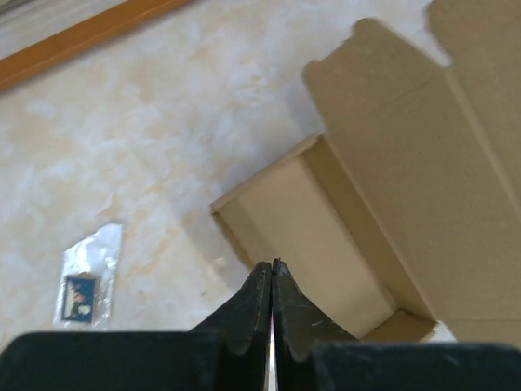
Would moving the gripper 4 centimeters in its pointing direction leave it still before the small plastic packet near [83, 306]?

Yes.

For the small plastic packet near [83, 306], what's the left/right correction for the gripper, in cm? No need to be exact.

Approximately 16 centimeters left.

